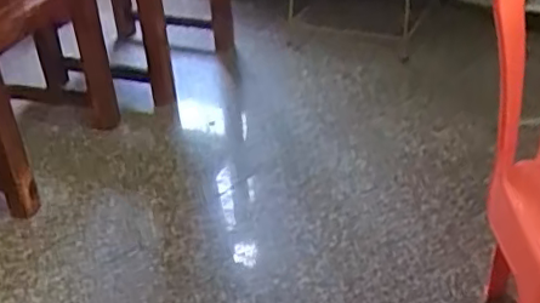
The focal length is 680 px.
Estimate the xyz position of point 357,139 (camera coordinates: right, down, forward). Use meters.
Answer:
(0.205, -0.027, 1.582)

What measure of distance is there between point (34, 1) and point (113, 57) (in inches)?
10.21

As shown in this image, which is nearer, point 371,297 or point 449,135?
point 371,297

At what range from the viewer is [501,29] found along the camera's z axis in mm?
895

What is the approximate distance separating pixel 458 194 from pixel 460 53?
466mm

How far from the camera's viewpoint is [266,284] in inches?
48.22

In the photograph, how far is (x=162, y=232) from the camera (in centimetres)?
135.8

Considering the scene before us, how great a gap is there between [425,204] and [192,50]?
3.559ft

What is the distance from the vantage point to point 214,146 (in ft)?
5.099

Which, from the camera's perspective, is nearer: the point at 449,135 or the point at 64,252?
the point at 64,252

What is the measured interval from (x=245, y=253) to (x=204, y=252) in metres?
0.083

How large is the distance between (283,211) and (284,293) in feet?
0.698

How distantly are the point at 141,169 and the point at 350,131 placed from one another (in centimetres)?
50.4

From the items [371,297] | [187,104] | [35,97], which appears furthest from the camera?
[187,104]

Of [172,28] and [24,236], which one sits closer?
[24,236]

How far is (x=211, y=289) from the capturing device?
124.3cm

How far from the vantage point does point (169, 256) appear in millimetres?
1307

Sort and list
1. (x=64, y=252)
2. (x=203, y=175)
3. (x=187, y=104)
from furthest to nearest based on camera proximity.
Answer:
(x=187, y=104)
(x=203, y=175)
(x=64, y=252)

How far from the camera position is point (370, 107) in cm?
170.1

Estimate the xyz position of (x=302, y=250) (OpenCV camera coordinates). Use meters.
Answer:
(0.063, 0.189, 1.285)

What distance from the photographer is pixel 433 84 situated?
1.708 metres

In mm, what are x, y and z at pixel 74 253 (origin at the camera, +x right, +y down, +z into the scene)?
(-382, 201, 1335)

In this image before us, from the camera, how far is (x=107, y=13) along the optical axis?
2.111 m
